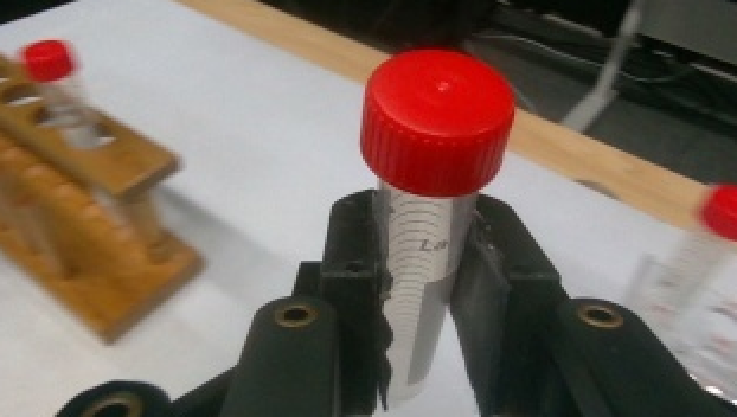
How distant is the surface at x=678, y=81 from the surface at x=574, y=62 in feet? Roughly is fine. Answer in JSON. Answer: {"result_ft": 1}
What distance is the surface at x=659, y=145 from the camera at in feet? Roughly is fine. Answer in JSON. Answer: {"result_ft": 5}
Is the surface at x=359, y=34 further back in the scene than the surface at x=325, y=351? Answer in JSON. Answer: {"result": true}
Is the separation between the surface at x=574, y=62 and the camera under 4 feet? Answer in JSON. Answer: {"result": false}
